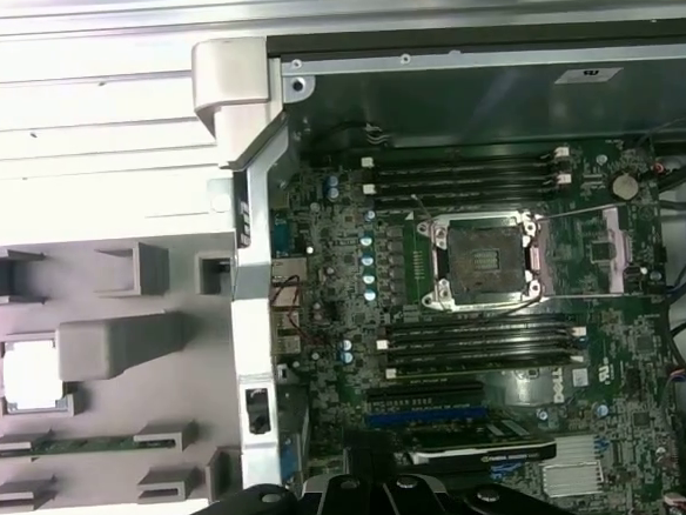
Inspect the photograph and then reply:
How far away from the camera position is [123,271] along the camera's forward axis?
1.194 feet

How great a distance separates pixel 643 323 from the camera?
360 mm

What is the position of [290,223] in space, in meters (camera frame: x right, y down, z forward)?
(-0.040, -0.025, 0.358)

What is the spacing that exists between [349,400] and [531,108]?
0.240 metres

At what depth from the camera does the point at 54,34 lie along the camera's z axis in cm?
38.5

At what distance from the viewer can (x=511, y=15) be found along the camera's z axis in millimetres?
399

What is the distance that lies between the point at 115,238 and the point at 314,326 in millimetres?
176

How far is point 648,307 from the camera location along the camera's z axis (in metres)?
0.361

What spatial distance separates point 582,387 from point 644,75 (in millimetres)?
224

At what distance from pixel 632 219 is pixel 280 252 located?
0.907ft

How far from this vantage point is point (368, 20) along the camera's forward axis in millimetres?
393

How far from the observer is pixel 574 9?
0.400 m

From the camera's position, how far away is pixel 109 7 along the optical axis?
388 millimetres

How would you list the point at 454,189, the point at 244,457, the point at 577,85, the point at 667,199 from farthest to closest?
the point at 667,199 → the point at 454,189 → the point at 577,85 → the point at 244,457

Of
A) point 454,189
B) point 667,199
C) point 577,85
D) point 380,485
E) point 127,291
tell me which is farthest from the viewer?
point 667,199

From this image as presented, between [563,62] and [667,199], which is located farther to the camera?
[667,199]

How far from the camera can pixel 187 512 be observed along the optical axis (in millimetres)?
350

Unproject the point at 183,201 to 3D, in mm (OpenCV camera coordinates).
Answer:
(-128, -45, 376)

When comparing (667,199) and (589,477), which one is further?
(667,199)

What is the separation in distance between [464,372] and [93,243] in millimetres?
307

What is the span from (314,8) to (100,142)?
0.683ft

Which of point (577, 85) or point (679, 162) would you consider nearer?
point (577, 85)

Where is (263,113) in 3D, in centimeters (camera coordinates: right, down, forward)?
(-3.6, -6.5, 21.4)
